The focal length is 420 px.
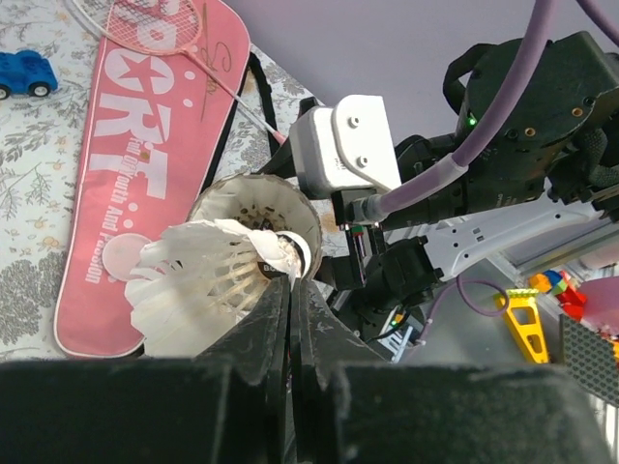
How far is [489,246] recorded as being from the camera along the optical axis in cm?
50.9

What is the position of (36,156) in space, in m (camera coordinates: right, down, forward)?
(-0.355, -0.099, 0.530)

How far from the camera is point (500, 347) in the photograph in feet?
2.42

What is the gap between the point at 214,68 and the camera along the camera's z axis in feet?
2.37

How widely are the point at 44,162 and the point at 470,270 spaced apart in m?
0.72

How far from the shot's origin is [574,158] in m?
0.24

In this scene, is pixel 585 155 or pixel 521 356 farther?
pixel 521 356

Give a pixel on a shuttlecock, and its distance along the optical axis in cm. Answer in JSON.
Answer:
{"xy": [200, 280], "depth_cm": 16.3}

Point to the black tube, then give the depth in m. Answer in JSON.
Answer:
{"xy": [258, 205], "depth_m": 0.211}

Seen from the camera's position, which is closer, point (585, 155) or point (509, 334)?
point (585, 155)

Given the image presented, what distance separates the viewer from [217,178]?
25.14 inches

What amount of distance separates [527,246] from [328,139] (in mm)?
769

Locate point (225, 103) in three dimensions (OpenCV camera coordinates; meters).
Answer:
(-0.142, -0.216, 0.702)

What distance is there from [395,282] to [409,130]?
38.3cm

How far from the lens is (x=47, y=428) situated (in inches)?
1.16

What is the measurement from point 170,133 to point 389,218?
18.01 inches

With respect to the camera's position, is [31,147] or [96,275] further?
[31,147]

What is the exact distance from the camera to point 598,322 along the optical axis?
877 millimetres

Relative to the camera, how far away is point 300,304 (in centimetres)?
11.1
